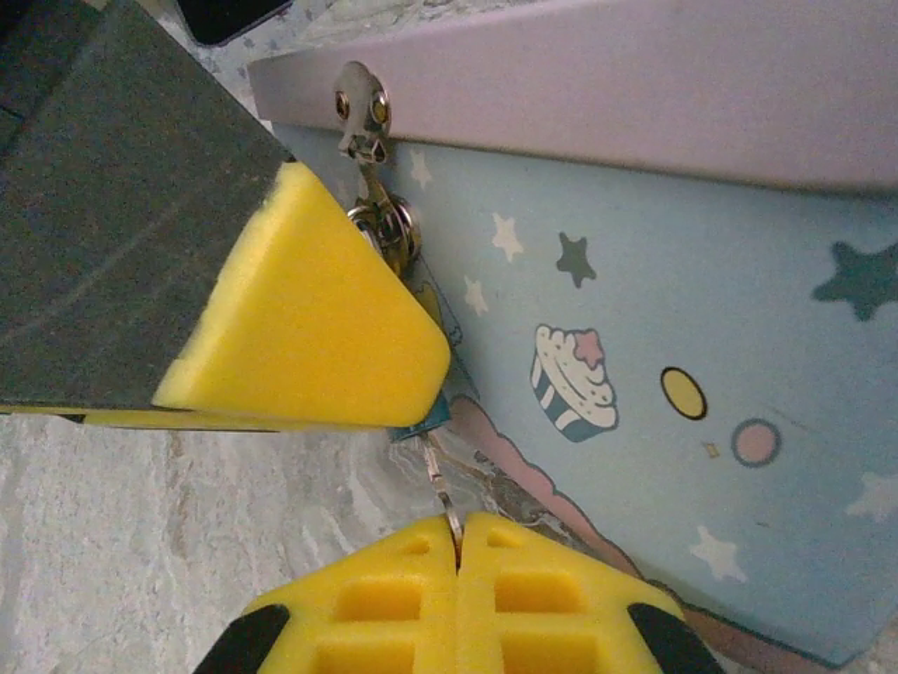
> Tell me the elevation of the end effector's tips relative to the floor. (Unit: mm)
77 millimetres
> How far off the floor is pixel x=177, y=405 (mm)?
128 millimetres
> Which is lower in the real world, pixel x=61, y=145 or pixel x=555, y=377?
Pixel x=555, y=377
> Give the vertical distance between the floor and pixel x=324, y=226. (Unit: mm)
128 millimetres
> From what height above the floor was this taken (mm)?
164 millimetres
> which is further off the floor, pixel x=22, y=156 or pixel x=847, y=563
Pixel x=22, y=156
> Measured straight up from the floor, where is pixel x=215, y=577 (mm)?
0 millimetres
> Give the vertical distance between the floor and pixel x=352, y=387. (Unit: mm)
110 millimetres
